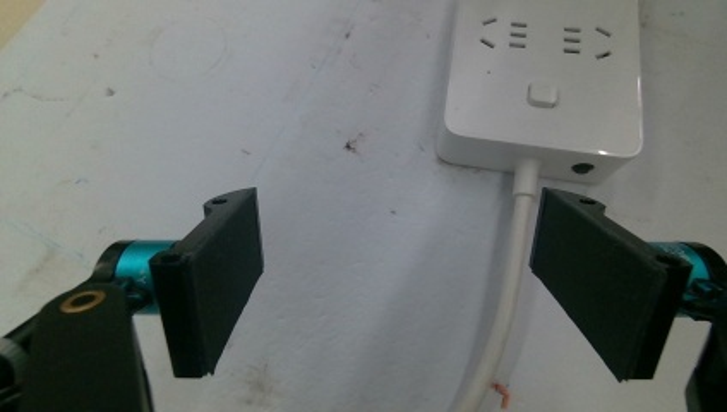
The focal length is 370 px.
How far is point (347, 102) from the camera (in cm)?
21.1
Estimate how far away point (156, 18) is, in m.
0.244
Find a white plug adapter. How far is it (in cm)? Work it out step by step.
Position in the image: (544, 91)
Opposite edges: (448, 90), (638, 90)
Apparent size = 638 - 448 = 190 px
Actual size ~ 8.6 cm
Distance = focal length * actual size / apparent size = 370 * 8.6 / 190 = 16.7 cm
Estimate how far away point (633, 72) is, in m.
0.171
